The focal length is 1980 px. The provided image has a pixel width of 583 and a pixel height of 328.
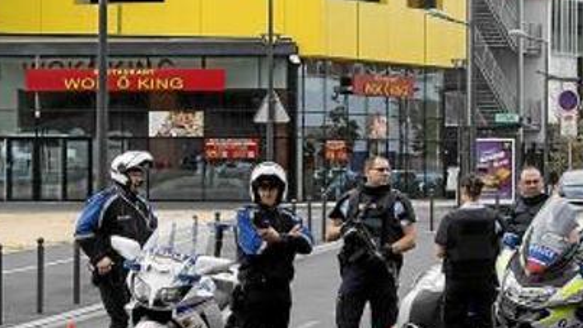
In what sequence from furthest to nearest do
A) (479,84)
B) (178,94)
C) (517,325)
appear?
(479,84), (178,94), (517,325)

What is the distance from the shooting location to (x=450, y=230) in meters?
15.3

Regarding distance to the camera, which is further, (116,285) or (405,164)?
(405,164)

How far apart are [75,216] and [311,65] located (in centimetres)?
1406

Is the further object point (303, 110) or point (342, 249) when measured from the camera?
point (303, 110)

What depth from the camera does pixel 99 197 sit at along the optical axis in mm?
16257

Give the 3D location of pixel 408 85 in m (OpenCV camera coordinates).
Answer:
(4.19, -2.79, 70.67)

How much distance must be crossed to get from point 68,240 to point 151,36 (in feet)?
86.3

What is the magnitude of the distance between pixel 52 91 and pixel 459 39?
53.0 feet

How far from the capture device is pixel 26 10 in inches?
2752

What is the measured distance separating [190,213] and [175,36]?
12.8 m

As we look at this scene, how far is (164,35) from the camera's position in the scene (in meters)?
67.3

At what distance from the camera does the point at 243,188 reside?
64.6 metres

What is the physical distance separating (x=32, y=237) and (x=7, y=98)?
85.2 ft

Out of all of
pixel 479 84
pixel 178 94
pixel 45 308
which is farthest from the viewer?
pixel 479 84

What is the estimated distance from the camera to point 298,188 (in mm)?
65203

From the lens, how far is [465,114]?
64.7m

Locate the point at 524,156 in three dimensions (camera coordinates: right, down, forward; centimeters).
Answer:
(828, -26, 7037)

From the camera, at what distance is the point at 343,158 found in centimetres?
6537

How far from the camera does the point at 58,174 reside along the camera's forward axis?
67.5m

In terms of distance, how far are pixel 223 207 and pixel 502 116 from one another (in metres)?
9.29

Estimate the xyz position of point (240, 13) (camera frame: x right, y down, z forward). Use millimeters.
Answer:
(-1715, -5096, 66845)

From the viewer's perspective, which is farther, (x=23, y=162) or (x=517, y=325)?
(x=23, y=162)
